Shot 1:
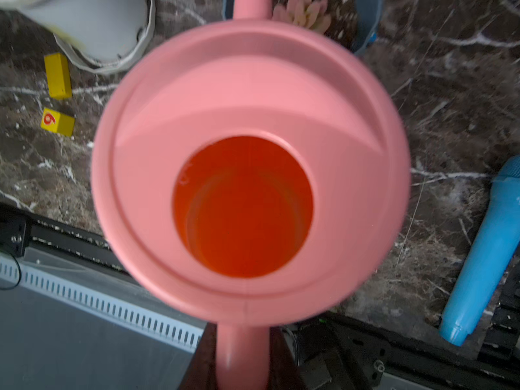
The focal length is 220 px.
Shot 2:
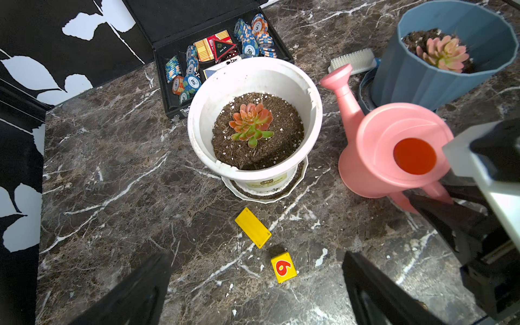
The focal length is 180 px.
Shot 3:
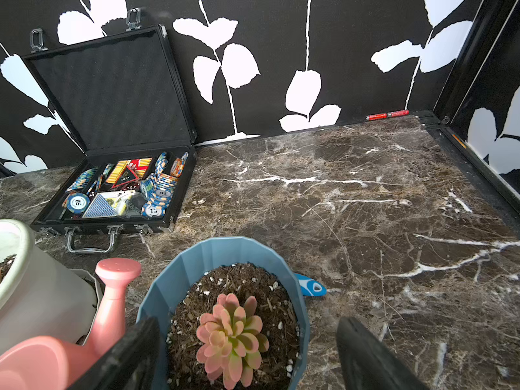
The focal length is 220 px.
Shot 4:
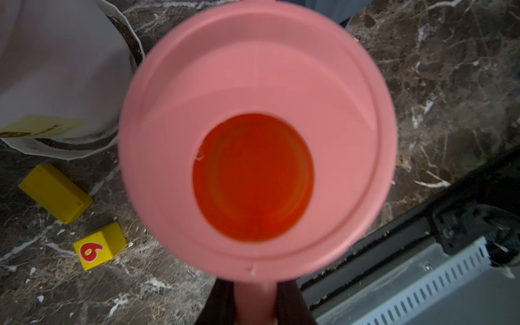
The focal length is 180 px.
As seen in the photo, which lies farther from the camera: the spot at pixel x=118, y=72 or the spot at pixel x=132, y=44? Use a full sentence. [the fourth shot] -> When the spot at pixel x=118, y=72 and the spot at pixel x=132, y=44 are compared by camera distance, the farther is the spot at pixel x=132, y=44.
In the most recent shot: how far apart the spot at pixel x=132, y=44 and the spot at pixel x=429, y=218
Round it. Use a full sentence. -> The spot at pixel x=132, y=44 and the spot at pixel x=429, y=218 sit about 17 in from each other.
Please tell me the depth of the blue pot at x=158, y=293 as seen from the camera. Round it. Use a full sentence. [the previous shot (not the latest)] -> The picture puts the blue pot at x=158, y=293 at a depth of 7 in.
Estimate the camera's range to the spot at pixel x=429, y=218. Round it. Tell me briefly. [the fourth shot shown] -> The spot at pixel x=429, y=218 sits 10 in from the camera.
